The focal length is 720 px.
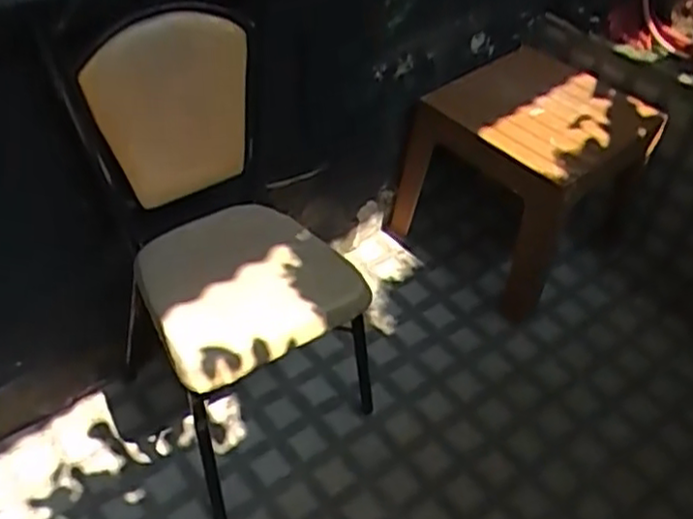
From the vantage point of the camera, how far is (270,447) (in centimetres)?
154.1

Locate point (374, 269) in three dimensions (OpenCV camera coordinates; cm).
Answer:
(7.1, 2.6, 184.0)

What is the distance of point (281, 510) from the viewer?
1.454 meters

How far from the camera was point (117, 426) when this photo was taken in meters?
1.552

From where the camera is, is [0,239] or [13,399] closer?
[0,239]

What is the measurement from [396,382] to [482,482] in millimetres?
290

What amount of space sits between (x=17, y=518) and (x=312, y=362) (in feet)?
2.174

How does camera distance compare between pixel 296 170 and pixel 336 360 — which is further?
pixel 336 360

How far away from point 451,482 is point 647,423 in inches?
18.82

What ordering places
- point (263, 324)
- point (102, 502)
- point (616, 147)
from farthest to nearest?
point (616, 147) > point (102, 502) > point (263, 324)

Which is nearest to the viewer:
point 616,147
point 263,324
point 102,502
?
point 263,324

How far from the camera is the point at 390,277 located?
183.5 centimetres

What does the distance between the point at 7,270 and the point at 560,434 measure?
3.923ft

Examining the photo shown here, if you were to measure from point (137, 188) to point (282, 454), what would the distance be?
64.0 centimetres

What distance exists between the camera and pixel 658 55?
5.149ft

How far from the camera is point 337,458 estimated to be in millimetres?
1545

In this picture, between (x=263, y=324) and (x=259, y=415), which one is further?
(x=259, y=415)

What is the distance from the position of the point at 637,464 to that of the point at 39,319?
128.2 centimetres

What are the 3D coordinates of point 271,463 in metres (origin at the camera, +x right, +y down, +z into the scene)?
(-0.160, 0.435, 1.527)

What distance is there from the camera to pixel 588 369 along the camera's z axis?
1685 mm

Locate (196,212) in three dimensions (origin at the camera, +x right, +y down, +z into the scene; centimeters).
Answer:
(-26.5, -8.3, 126.6)

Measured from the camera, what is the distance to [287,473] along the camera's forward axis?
59.72 inches

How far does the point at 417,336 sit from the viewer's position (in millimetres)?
1749
